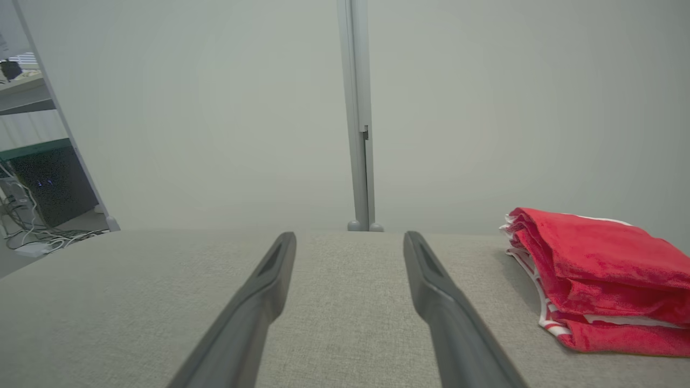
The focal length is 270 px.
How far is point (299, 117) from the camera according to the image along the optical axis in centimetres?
69.3

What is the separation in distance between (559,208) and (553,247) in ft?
1.70

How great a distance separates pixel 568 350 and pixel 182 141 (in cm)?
95.4

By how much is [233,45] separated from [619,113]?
0.88 m

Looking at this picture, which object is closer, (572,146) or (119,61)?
(572,146)

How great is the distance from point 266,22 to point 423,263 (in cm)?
73.9

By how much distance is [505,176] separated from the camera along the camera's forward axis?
0.62m

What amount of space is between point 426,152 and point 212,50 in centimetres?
60.2

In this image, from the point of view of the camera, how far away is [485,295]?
10.71 inches

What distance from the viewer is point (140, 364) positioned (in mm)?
229

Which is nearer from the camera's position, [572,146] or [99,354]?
[99,354]

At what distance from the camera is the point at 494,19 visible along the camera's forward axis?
50.8 centimetres

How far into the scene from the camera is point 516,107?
22.06 inches

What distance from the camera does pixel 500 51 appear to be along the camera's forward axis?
0.53 m

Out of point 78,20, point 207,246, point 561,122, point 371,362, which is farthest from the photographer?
point 78,20

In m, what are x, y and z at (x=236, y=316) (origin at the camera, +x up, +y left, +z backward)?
(-0.026, 0.027, -0.068)

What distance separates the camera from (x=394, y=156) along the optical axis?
0.67m

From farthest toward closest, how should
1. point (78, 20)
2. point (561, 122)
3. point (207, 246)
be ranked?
point (78, 20) → point (561, 122) → point (207, 246)

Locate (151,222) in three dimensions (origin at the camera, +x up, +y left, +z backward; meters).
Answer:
(-0.025, 0.707, -0.962)

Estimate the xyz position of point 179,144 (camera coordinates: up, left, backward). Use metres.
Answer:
(0.217, 0.501, -0.802)

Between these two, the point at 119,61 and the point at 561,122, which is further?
the point at 119,61

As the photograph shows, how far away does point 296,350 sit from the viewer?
22.7cm

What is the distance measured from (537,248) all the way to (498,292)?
0.06 metres
